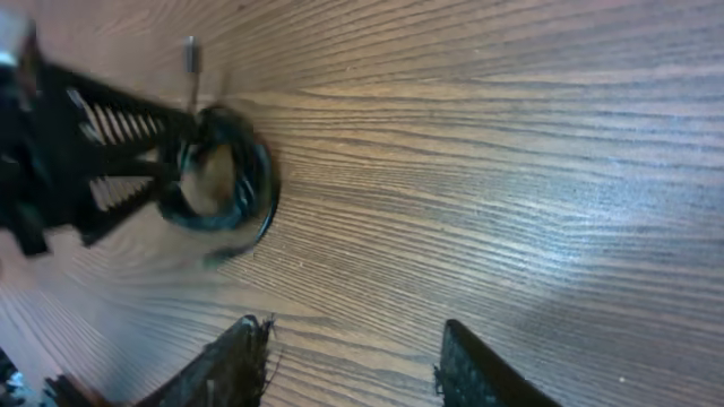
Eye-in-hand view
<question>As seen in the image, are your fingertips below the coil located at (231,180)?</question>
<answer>Yes.</answer>
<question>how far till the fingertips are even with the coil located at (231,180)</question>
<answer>About 9.0 in along the axis.</answer>
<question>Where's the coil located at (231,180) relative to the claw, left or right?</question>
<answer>It's left for the coil located at (231,180).</answer>
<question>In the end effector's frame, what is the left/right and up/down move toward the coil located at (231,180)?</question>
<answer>It's 4.5 in left and 1.8 in down in the gripper's frame.</answer>
